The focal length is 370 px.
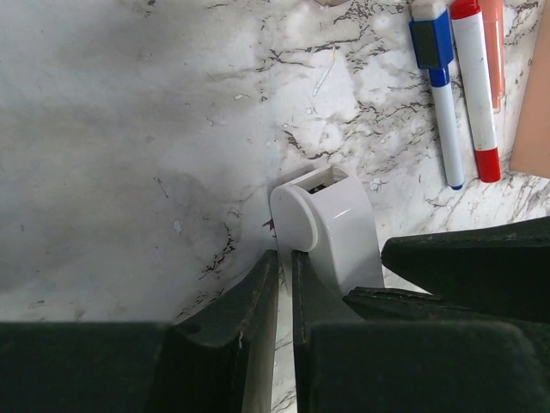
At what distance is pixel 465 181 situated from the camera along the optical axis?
235 millimetres

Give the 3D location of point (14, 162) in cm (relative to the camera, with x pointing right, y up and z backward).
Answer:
(-6.3, 1.1, -9.5)

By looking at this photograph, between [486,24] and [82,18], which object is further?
[486,24]

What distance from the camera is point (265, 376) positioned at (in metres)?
0.097

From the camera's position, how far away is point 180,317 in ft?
0.444

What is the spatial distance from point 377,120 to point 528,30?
0.151 meters

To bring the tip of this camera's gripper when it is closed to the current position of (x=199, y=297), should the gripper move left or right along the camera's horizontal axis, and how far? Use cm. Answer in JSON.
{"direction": "left", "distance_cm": 3.2}

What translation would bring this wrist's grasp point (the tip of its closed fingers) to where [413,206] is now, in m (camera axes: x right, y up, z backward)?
(0.074, 0.020, -0.056)

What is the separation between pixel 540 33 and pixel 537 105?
0.047m

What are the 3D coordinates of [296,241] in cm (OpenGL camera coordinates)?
(0.8, -1.3, -13.6)

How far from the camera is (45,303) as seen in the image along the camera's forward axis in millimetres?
108

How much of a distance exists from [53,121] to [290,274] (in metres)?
0.096

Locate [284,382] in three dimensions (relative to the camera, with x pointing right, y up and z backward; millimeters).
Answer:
(5, -87, -183)

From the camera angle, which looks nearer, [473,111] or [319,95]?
[319,95]

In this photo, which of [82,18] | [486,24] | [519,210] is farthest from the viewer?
[519,210]

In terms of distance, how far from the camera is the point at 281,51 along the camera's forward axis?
0.420ft

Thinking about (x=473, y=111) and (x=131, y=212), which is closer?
(x=131, y=212)

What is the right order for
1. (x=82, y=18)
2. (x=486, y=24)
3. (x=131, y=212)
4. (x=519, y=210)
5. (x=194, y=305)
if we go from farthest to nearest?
(x=519, y=210) > (x=486, y=24) > (x=194, y=305) > (x=131, y=212) > (x=82, y=18)

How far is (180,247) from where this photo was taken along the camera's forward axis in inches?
5.02

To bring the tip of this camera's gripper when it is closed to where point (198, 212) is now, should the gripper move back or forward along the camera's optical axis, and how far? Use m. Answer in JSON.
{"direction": "back", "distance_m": 0.021}

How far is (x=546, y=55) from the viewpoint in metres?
0.234

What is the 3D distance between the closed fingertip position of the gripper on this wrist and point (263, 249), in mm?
9

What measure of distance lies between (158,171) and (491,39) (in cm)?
18.6

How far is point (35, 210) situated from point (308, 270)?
7.7 cm

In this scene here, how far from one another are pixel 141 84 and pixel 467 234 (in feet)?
0.361

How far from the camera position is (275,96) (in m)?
0.132

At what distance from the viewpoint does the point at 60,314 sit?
11.1 centimetres
